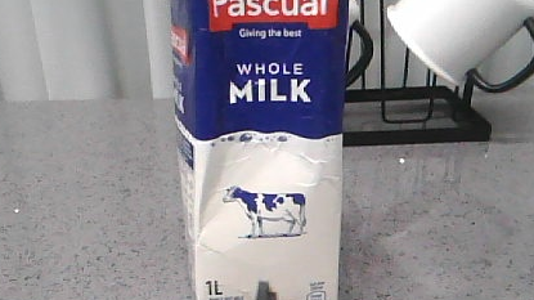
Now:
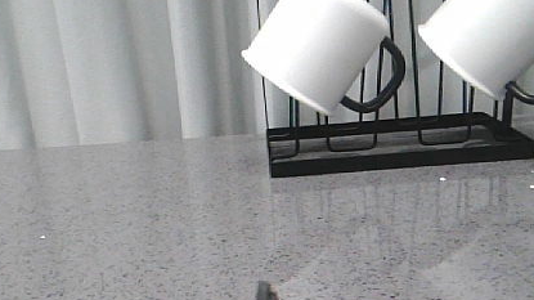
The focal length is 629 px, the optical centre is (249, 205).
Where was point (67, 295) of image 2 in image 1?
[43, 278]
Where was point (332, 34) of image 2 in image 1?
hidden
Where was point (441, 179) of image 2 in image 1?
[401, 161]
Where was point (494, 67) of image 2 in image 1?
[456, 56]
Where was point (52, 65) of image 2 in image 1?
[19, 17]
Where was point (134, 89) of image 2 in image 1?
[104, 46]
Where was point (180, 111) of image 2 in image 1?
[151, 69]
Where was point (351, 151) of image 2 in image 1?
hidden
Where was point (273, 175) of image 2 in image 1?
hidden
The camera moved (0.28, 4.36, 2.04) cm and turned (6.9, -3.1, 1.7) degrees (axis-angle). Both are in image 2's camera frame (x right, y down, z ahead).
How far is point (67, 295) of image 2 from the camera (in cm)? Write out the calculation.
Same point in image 1: (43, 278)
Lens distortion: small
Without the rotation = (43, 278) rotated by (-6.9, 3.1, -1.7) degrees = (79, 360)
Shift in y = 360 - 295 = 65 px
Pixels from centre = 360 - 205 = 155 px
Depth = (focal length × move down - pixels from centre × move ahead) / shift = (629 × 4.36 - 155 × 2.04) / 65 = (2742.44 - 316.2) / 65 = 2426.24 / 65 = 37.3 cm
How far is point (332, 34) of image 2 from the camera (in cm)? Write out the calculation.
Same point in image 1: hidden, so can't triangulate
Depth by eye ≈ 48.1 cm
